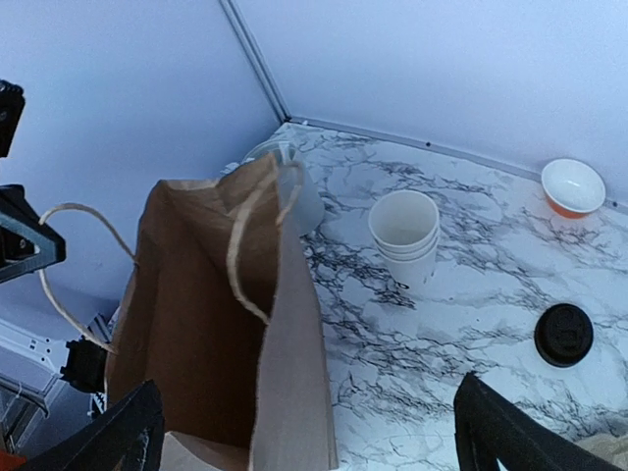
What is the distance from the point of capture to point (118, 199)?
0.673 meters

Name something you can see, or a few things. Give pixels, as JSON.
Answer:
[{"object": "bag", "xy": [217, 325]}, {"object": "grey-white canister", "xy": [299, 191]}]

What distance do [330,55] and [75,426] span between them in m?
0.986

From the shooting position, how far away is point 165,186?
0.308 meters

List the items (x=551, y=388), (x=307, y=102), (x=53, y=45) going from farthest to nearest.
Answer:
1. (x=307, y=102)
2. (x=53, y=45)
3. (x=551, y=388)

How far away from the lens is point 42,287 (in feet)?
1.946

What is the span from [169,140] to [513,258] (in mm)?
734

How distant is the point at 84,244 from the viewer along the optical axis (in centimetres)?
64.2

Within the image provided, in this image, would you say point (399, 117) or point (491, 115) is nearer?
point (491, 115)

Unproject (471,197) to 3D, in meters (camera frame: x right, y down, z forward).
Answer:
(0.294, -0.062, 0.552)

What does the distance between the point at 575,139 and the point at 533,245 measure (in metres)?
0.201

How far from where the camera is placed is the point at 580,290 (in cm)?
38.3

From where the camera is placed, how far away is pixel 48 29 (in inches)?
17.07

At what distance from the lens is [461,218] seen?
53.5cm

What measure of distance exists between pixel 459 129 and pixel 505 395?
48.6cm

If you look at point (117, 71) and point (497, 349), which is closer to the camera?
point (497, 349)

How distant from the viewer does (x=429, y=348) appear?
431 millimetres

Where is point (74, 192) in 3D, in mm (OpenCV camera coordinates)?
(-484, -84, 592)
